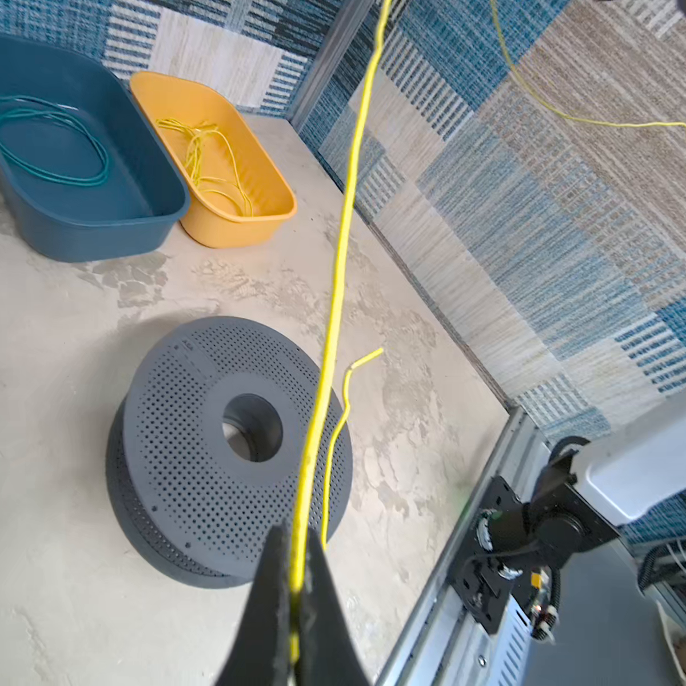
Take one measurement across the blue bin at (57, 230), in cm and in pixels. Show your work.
True size ≈ 24.9 cm
Edge pixels: (20, 37), (125, 255)
Size in pixels = √((125 − 20)² + (255 − 37)²) = 242 px
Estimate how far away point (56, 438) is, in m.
0.296
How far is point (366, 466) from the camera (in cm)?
44.6
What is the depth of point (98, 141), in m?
0.471
